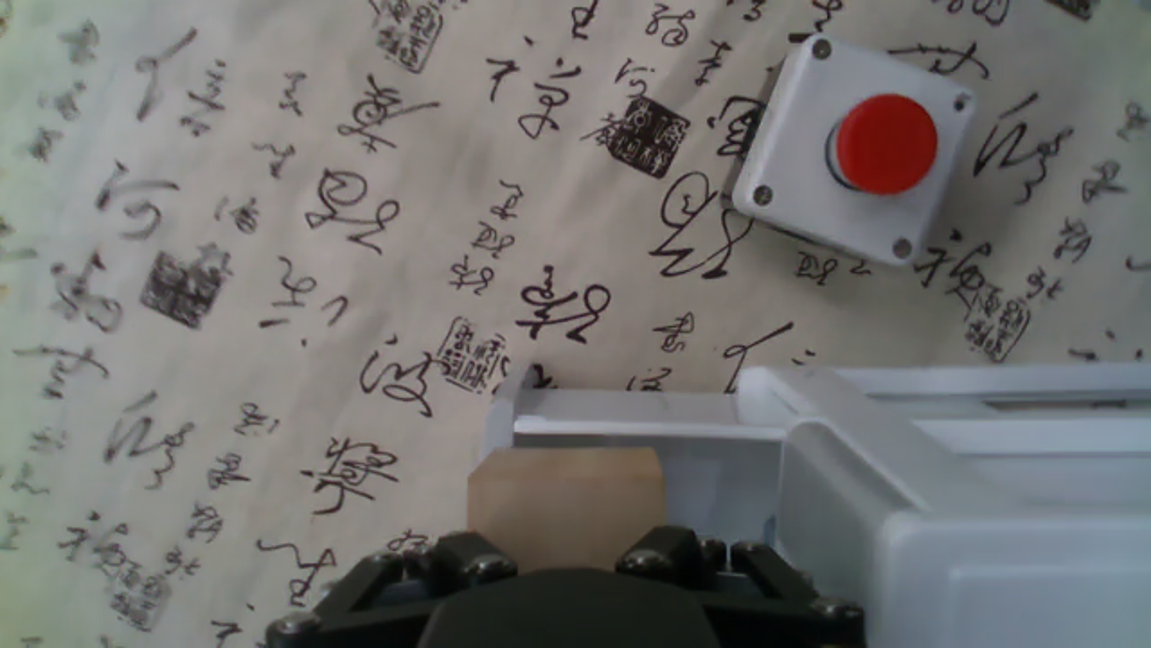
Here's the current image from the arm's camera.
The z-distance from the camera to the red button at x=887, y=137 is 26.8 cm.
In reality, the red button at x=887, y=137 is 3.2 cm wide.
